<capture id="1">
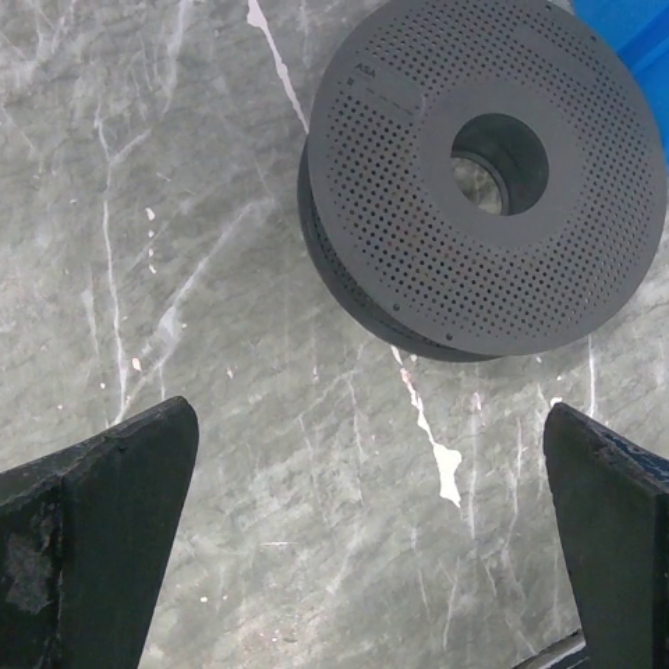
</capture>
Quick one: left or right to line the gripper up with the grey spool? right
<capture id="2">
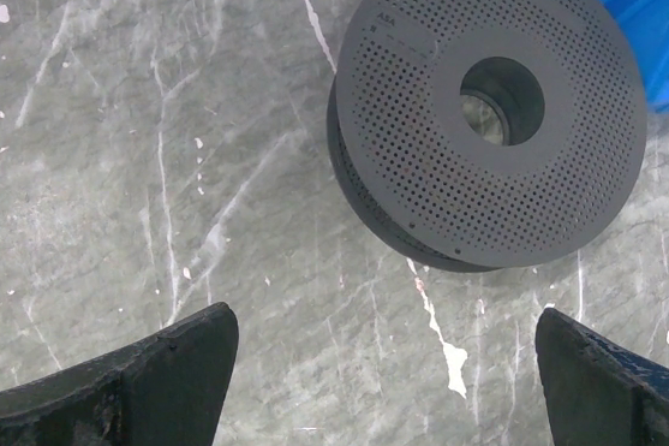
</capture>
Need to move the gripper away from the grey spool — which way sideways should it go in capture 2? left
